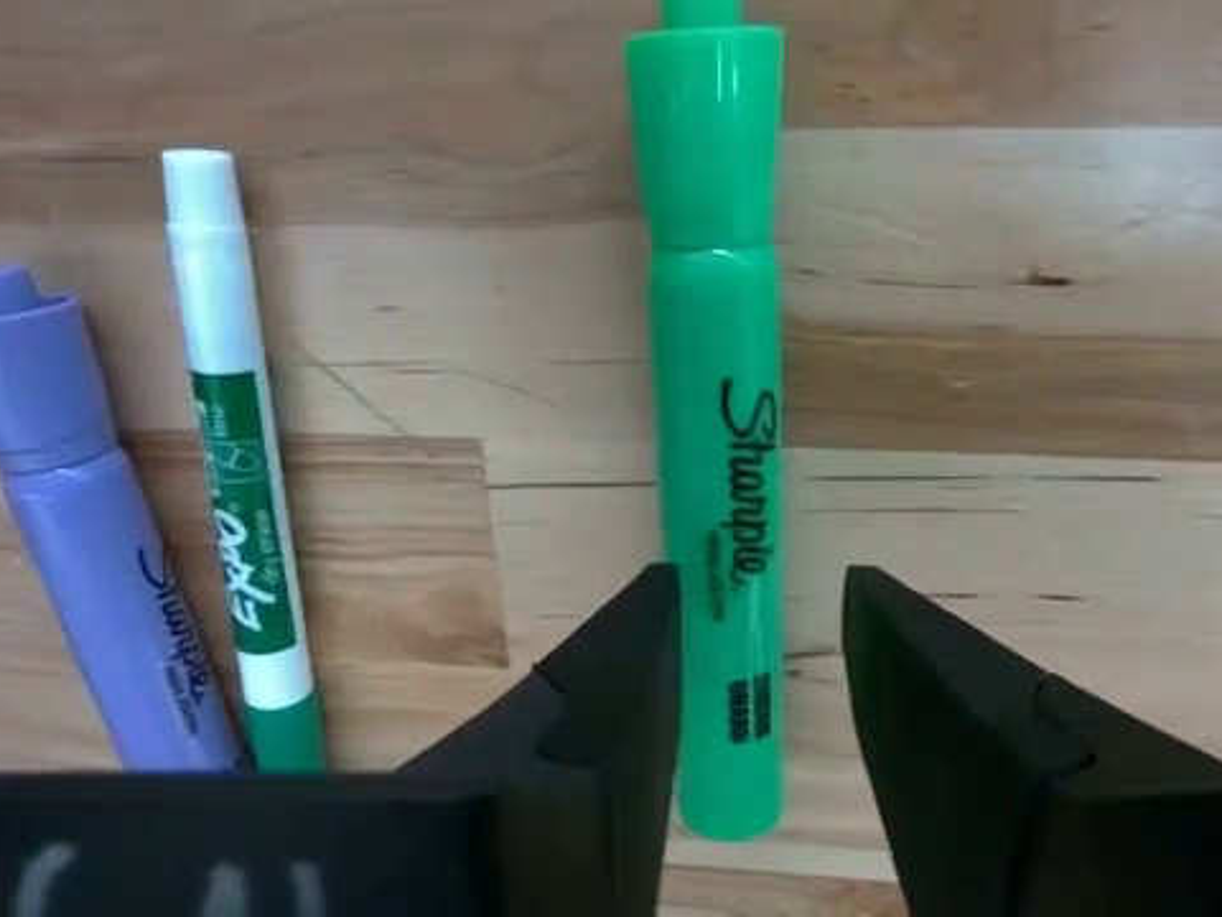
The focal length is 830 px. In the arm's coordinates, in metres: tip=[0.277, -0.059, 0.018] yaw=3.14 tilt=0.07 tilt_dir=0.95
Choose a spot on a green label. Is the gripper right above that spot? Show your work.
Green label: at (225, 393)
Spot straight below the gripper: (773, 598)
Error right in the image ≈ -0.080 m
Error up in the image ≈ 0.025 m
Image right, in the arm's axes = (cos(yaw), sin(yaw)) = (cos(3.14), sin(3.14)) = (-1.000, 0.002)
Image up, in the arm's axes = (-sin(yaw), cos(yaw)) = (-0.002, -1.000)
Move = error right × image right + error up × image up = -0.080 × (-1.000, 0.002) + 0.025 × (-0.002, -1.000) = (0.080, -0.025) m
Goal = tip + move = (0.277, -0.059) + (0.080, -0.025) = (0.357, -0.084) m
Length of the move = √(0.080² + (-0.025)²) = 0.084 m
Lined up (within 0.02 m)? 0.084 ≥ 0.02, so no
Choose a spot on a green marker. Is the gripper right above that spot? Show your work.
Green marker: at (706, 64)
Spot straight below the gripper: (773, 598)
Error right in the image ≈ -0.009 m
Error up in the image ≈ 0.066 m
Image right, in the arm's axes = (cos(yaw), sin(yaw)) = (cos(3.14), sin(3.14)) = (-1.000, 0.002)
Image up, in the arm's axes = (-sin(yaw), cos(yaw)) = (-0.002, -1.000)
Move = error right × image right + error up × image up = -0.009 × (-1.000, 0.002) + 0.066 × (-0.002, -1.000) = (0.009, -0.066) m
Goal = tip + move = (0.277, -0.059) + (0.009, -0.066) = (0.286, -0.125) m
Length of the move = √(0.009² + (-0.066)²) = 0.067 m
Lined up (within 0.02 m)? 0.067 ≥ 0.02, so no
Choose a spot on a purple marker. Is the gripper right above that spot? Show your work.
Purple marker: at (11, 342)
Spot straight below the gripper: (773, 598)
Error right in the image ≈ -0.106 m
Error up in the image ≈ 0.033 m
Image right, in the arm's axes = (cos(yaw), sin(yaw)) = (cos(3.14), sin(3.14)) = (-1.000, 0.002)
Image up, in the arm's axes = (-sin(yaw), cos(yaw)) = (-0.002, -1.000)
Move = error right × image right + error up × image up = -0.106 × (-1.000, 0.002) + 0.033 × (-0.002, -1.000) = (0.106, -0.033) m
Goal = tip + move = (0.277, -0.059) + (0.106, -0.033) = (0.383, -0.092) m
Length of the move = √(0.106² + (-0.033)²) = 0.111 m
Lined up (within 0.02 m)? 0.111 ≥ 0.02, so no
